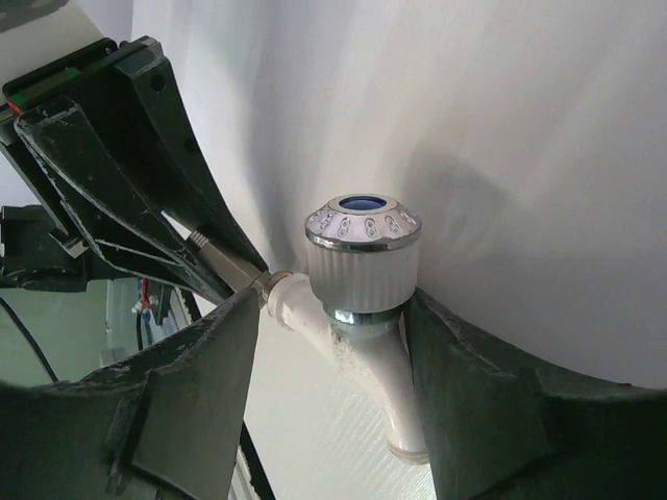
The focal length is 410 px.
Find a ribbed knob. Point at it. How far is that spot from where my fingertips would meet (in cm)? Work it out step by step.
Where the fingertips would meet: at (331, 296), depth ≈ 14.9 cm
Ribbed knob: at (362, 234), depth ≈ 11.5 cm
Forward = object depth - fingertip depth = 11.5 - 14.9 = -3.4 cm
Right of the fingertips ≈ 0.9 cm
Down from the fingertips ≈ -2.1 cm
Total distance = √(forward² + right² + down²) = √((-3.4)² + 0.9² + (-2.1)²) = 4.1 cm
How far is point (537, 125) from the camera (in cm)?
11.3
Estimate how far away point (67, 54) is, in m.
0.166
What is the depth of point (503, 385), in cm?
6.6
